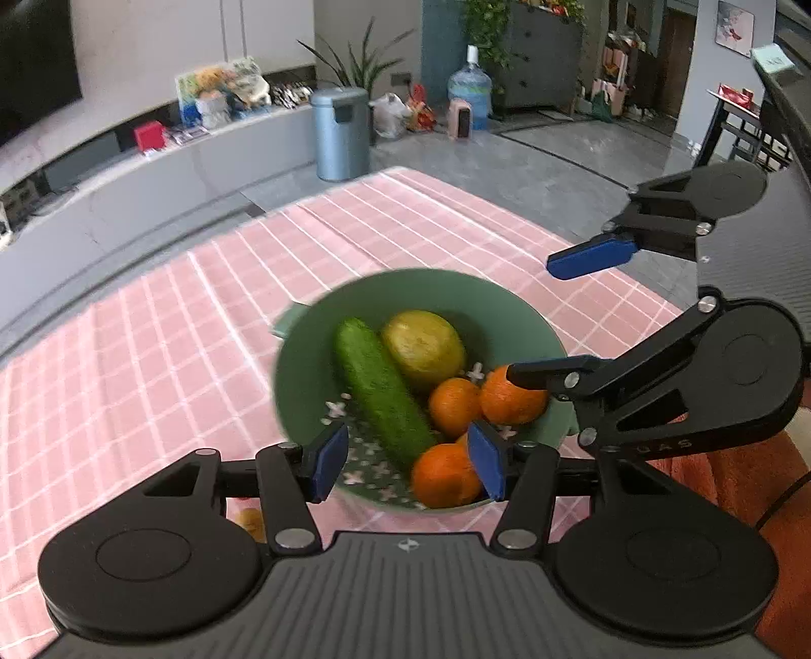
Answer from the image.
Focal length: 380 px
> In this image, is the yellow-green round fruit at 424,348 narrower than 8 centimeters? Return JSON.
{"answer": true}
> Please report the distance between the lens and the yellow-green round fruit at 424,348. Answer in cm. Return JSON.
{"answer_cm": 27.8}
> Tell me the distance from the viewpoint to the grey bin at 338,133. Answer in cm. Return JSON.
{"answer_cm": 137.1}
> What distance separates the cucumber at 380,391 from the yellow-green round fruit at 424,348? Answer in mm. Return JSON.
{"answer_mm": 47}
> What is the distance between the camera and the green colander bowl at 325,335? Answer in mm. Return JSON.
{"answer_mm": 285}
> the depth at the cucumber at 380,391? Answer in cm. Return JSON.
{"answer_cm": 25.7}
